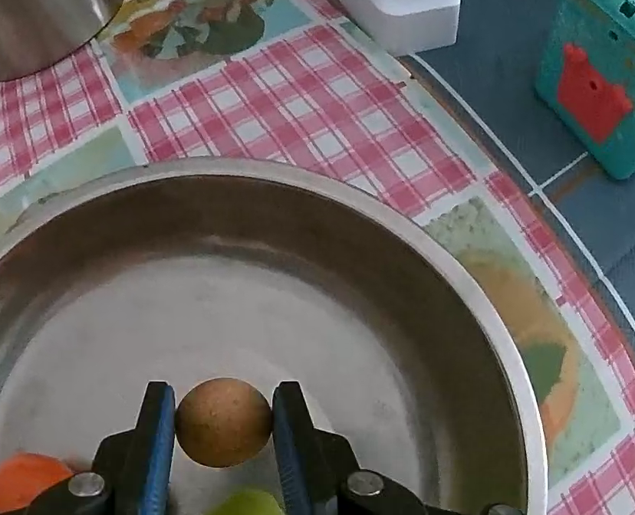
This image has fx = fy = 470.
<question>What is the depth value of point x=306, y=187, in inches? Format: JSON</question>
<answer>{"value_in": 6.2}</answer>
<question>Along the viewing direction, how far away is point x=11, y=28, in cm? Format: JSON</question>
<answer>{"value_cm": 21.4}</answer>
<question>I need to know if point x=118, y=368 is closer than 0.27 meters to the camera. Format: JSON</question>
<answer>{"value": true}</answer>
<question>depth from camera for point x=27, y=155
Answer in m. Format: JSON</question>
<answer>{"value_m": 0.212}</answer>
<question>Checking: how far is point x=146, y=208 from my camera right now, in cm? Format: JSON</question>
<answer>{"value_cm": 16.7}</answer>
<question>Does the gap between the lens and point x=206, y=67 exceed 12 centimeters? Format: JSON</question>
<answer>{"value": true}</answer>
